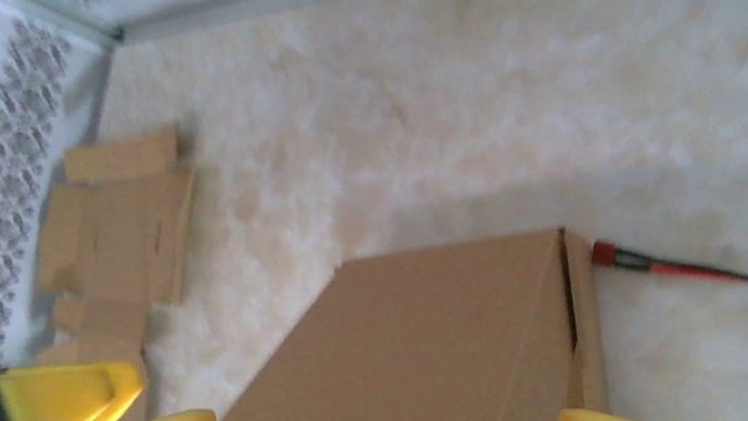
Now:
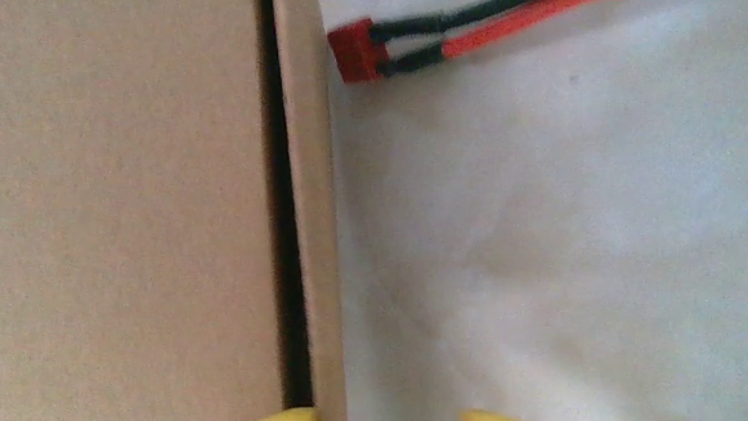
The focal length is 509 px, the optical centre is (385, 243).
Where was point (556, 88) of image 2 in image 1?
[692, 305]
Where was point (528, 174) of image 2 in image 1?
[673, 333]
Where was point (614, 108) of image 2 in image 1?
[714, 320]
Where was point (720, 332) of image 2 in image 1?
[741, 406]
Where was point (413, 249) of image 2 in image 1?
[606, 350]
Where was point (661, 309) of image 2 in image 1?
[720, 394]
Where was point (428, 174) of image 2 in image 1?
[622, 320]
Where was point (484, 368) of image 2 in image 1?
[634, 408]
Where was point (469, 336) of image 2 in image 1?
[629, 393]
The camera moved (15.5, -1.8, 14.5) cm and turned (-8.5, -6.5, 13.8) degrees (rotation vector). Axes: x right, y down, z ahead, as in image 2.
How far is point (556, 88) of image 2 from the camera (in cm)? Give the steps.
Match in image 1: (692, 305)
Lens distortion: small
Corrected for the turn = (692, 305) rotated by (8.5, 6.5, -13.8) degrees = (775, 143)
Disparity in x = 775 - 556 = 219 px
Pixels from centre = 775 - 385 = 390 px
Depth = (focal length * move right - pixels from centre * move ahead) / disparity = (509 * 15.5 - 390 * 14.5) / 219 = (7889.5 - 5655) / 219 = 2234.5 / 219 = 10.2 cm
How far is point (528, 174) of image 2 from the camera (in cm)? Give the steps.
Match in image 1: (673, 333)
Lens distortion: small
Corrected for the turn = (673, 333) rotated by (8.5, 6.5, -13.8) degrees = (758, 178)
Disparity in x = 758 - 528 = 230 px
Pixels from centre = 758 - 385 = 373 px
Depth = (focal length * move right - pixels from centre * move ahead) / disparity = (509 * 15.5 - 373 * 14.5) / 230 = (7889.5 - 5408.5) / 230 = 2481 / 230 = 10.8 cm
